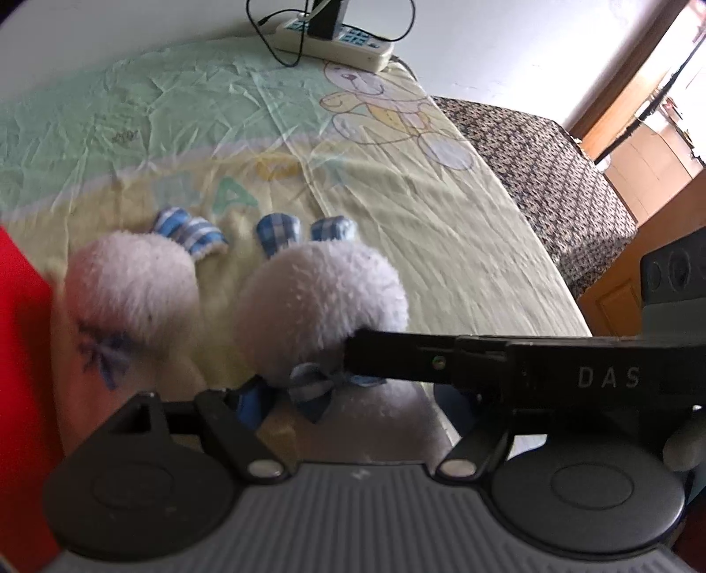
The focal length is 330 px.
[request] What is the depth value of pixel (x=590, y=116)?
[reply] 84.9 centimetres.
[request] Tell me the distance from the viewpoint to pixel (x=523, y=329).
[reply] 23.8 centimetres.
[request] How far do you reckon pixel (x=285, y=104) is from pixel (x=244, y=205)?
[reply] 15.3 centimetres.
